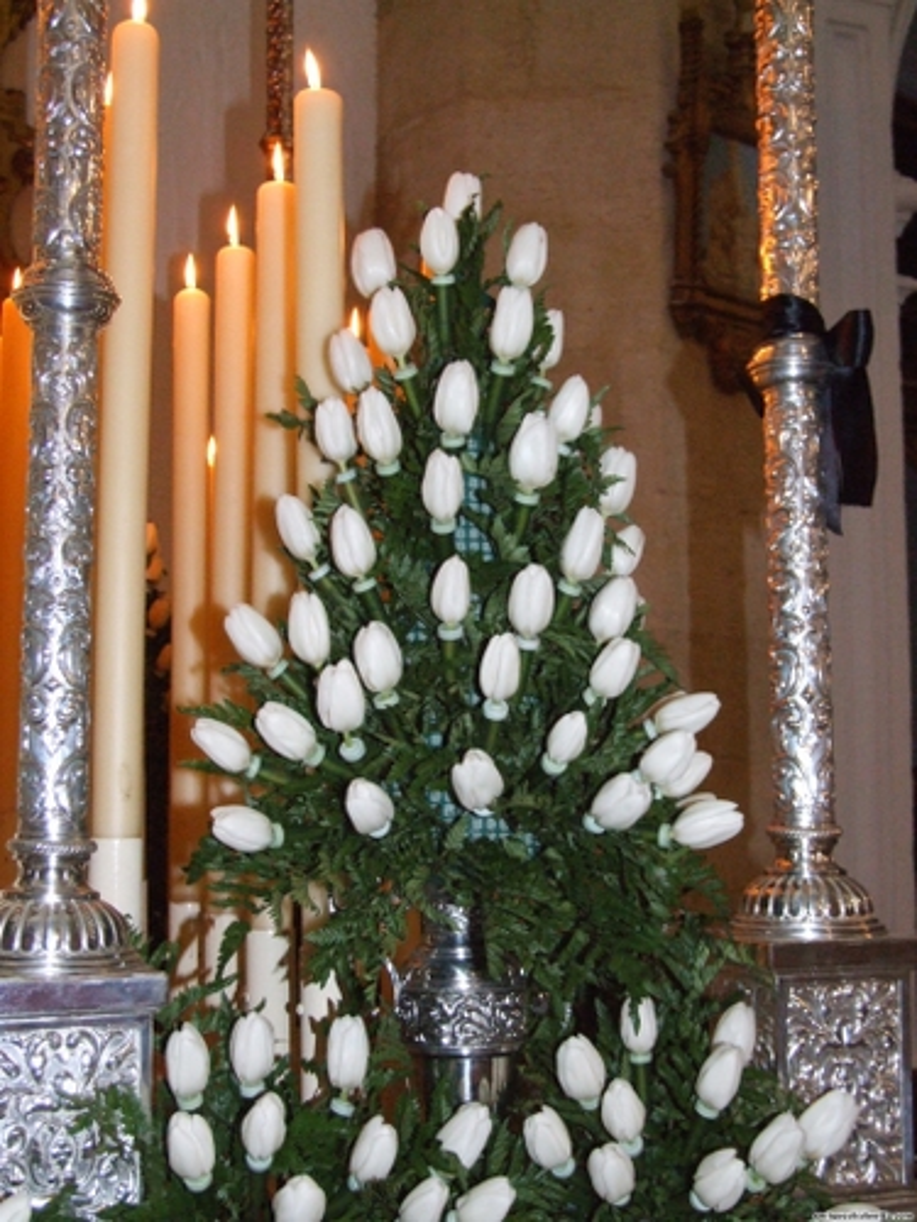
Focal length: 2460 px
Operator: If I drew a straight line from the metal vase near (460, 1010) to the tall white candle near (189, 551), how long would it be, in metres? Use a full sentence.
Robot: The metal vase near (460, 1010) and the tall white candle near (189, 551) are 0.53 meters apart.
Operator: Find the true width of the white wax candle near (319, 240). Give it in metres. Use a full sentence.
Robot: Edge to edge, the white wax candle near (319, 240) spans 0.03 meters.
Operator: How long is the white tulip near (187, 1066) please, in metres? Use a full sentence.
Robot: In the real world, the longest dimension of the white tulip near (187, 1066) is about 0.05 meters.
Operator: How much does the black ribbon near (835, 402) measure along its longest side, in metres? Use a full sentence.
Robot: From one end to the other, the black ribbon near (835, 402) is roughly 0.16 meters.
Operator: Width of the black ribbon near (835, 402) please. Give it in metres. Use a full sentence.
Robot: The width across the black ribbon near (835, 402) works out to 0.08 meters.
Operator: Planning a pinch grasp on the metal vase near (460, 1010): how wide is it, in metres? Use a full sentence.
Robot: The span of the metal vase near (460, 1010) from edge to edge is 0.08 meters.
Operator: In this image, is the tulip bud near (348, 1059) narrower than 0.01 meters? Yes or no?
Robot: No.
